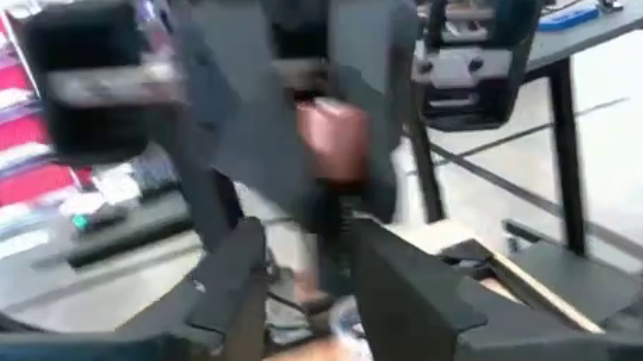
1. camera to point (3,279) distance pls
A rough figure will do. Reply in plain English.
Roughly 3.00 meters from the viewpoint.
2. quick q: point (412,272) under 0.04 meters from the cam?
no
3. need distance point (412,272) to point (3,279)
A rough figure will do. Reply in plain English.
Estimated: 3.77 meters.
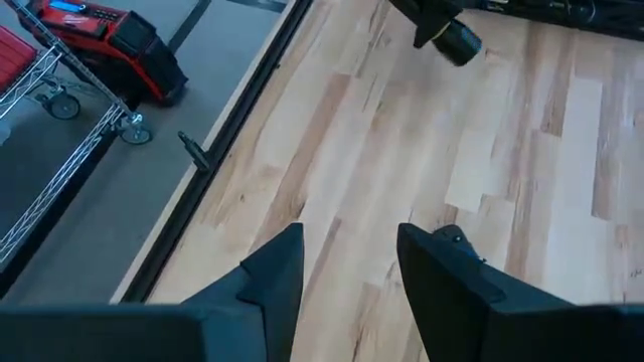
4. camera to point (603,20) distance pls
A rough figure will do. Reply in plain English.
Roughly 0.51 meters from the viewpoint.
5. quick q: point (421,174) under 0.3 meters from the cam?
no
6. need distance point (603,20) to point (458,243)
A rough figure will do. Reply in plain English.
Estimated: 0.45 meters.
